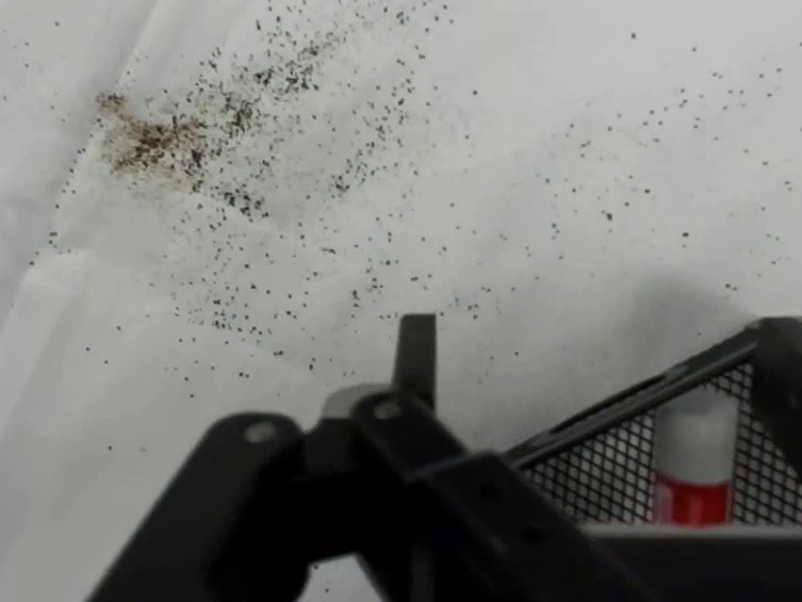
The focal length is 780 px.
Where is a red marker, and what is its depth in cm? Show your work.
Location: (697, 470)
Opposite edges: (653, 454), (734, 458)
Apparent span = √((734 − 653)² + (458 − 454)²) = 81 px
Physical span ≈ 2.0 cm
Distance = focal length × physical span / apparent span = 780 × 2.0 / 81 = 19.3 cm
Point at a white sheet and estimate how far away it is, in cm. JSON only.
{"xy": [587, 65], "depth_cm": 23.7}
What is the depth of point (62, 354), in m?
0.257
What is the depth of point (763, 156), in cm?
22.7
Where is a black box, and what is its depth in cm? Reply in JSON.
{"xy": [602, 468], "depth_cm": 22.3}
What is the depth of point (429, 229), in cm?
24.1
